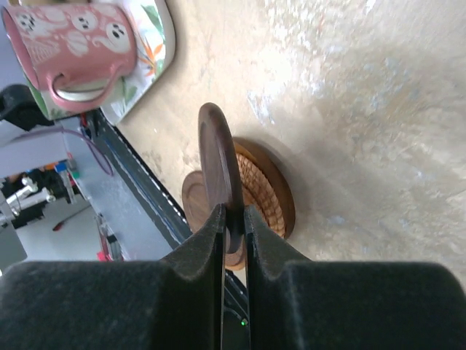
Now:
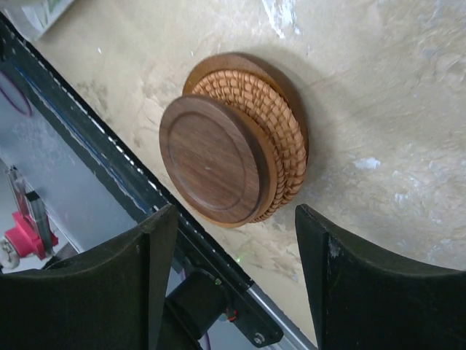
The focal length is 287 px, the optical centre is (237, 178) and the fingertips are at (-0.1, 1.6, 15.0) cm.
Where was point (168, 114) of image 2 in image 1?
[185, 184]
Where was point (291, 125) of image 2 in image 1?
[268, 191]
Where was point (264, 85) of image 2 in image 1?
[248, 162]
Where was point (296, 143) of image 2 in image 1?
[273, 204]
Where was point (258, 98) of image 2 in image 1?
[246, 171]
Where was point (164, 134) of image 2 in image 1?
[185, 197]
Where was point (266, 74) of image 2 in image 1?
[250, 154]
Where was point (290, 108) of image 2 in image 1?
[267, 178]
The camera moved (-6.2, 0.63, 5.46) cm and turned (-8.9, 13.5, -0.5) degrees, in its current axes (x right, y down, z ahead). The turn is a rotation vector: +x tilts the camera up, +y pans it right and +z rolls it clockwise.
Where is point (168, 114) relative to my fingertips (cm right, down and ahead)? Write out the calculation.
In image 1: (185, 184)
Lens distortion: small
With the camera's turn undone = (185, 184) rotated by (8.9, -13.5, 0.5) degrees = (110, 137)
Disparity in x = 110 - 168 = -58 px
Pixels from centre = 110 - 237 = -127 px
Depth = (focal length * move right - pixels from centre * move ahead) / disparity = (287 * (-6.2) - (-127) * 5.46) / (-58) = (-1779.4 - (-693.42)) / (-58) = -1085.98 / (-58) = 18.7 cm
Right of the camera = (x - centre x) * depth / focal length = (168 - 237) * 18.7 / 287 = -4.5 cm
Down from the camera = (y - centre y) * depth / focal length = (114 - 178) * 18.7 / 287 = -4.2 cm
From the fingertips = (right, down, depth) - fingertips = (-4.5, -4.2, 18.7) - (-0.1, 1.6, 15.0) = (-4.4, -5.8, 3.7) cm
Between the fingers? no
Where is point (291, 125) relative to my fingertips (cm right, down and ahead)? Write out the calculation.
In image 1: (268, 191)
Lens distortion: small
With the camera's turn undone = (268, 191) rotated by (8.9, -13.5, 0.5) degrees = (200, 146)
Disparity in x = 200 - 291 = -91 px
Pixels from centre = 200 - 237 = -37 px
Depth = (focal length * move right - pixels from centre * move ahead) / disparity = (287 * (-6.2) - (-37) * 5.46) / (-91) = (-1779.4 - (-202.02)) / (-91) = -1577.38 / (-91) = 17.3 cm
Right of the camera = (x - centre x) * depth / focal length = (291 - 237) * 17.3 / 287 = 3.3 cm
Down from the camera = (y - centre y) * depth / focal length = (125 - 178) * 17.3 / 287 = -3.2 cm
From the fingertips = (right, down, depth) - fingertips = (3.3, -3.2, 17.3) - (-0.1, 1.6, 15.0) = (3.4, -4.8, 2.3) cm
Between the fingers? no
